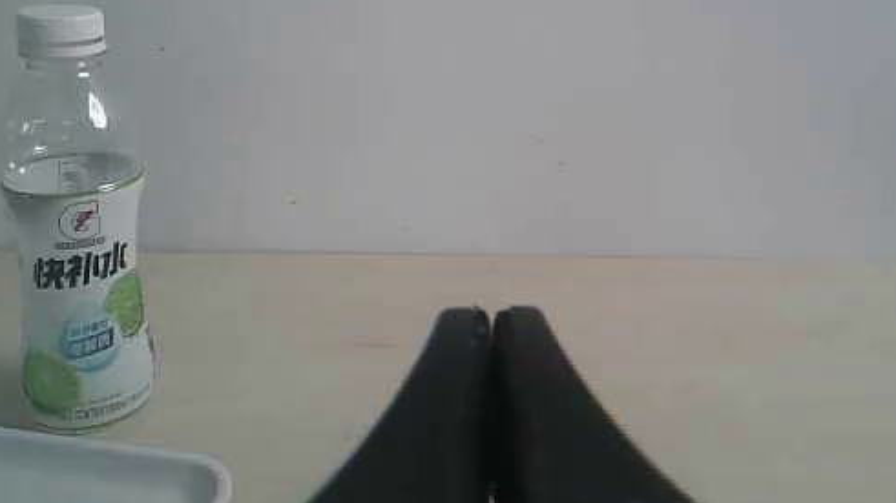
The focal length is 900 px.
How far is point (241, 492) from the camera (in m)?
0.464
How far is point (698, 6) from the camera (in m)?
0.672
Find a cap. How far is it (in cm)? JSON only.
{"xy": [53, 31], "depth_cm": 43.3}
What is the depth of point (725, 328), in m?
0.637
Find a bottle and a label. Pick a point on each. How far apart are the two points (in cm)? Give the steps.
Bottle: pixel (73, 170), depth: about 46.0 cm
Label: pixel (86, 328), depth: about 48.3 cm
Gap in the image plane: about 8.6 cm
Depth gap = 48.3 - 46.0 = 2.3 cm
Total distance = sqrt(gap in the image plane^2 + depth gap^2) = sqrt(8.6^2 + 2.3^2) = 8.9 cm
